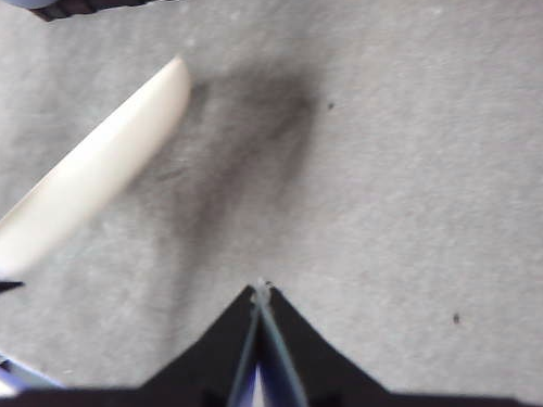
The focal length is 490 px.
Find the depth of the spot at pixel (413, 325). Answer in a sentence. -> The depth is 11.1 inches.
Find the depth of the spot at pixel (203, 37). Tell me briefly. -> Somewhere near 17.5 inches.
From where this photo was taken, how far away is the spot at pixel (257, 178)? Answer in a sentence. -> I'd say 14.5 inches.
Determine the distance from the spot at pixel (203, 37) to the spot at pixel (497, 148). Tell me briefly. -> Estimated: 10.9 inches.
From where this photo was taken, how far away is the spot at pixel (104, 52)? Answer in a sentence. -> It's 20.4 inches away.
Guess how far the spot at pixel (497, 148) is from the lens. Answer in a sentence. -> That's 11.2 inches.
